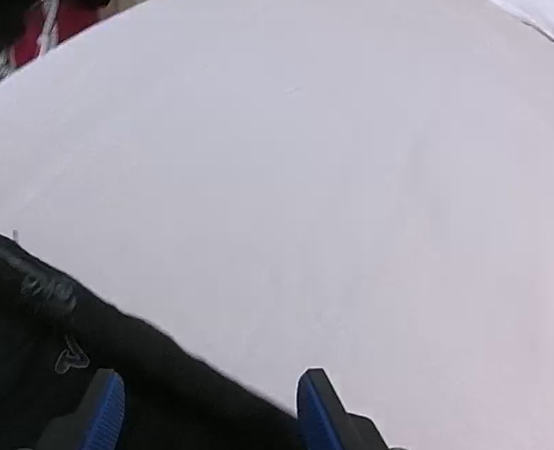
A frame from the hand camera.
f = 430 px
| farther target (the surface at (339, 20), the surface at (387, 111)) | surface at (339, 20) |
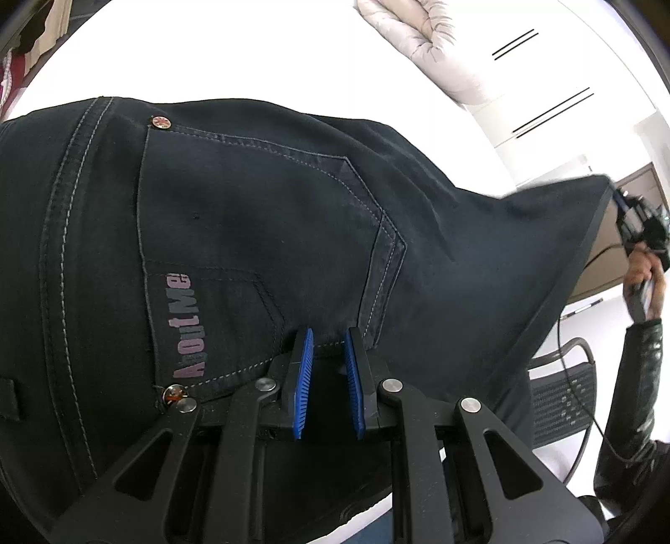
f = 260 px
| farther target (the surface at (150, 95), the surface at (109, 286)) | surface at (150, 95) |
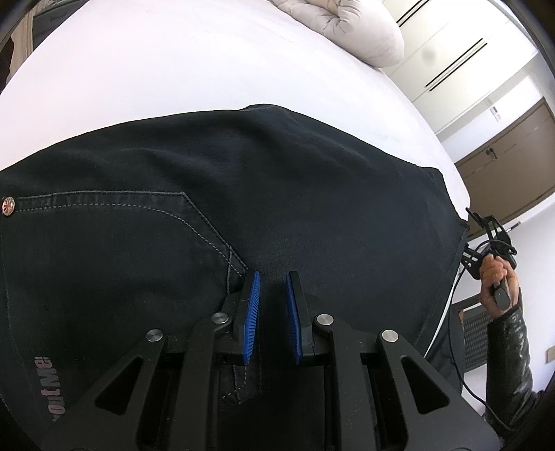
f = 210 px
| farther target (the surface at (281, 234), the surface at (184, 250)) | surface at (281, 234) |
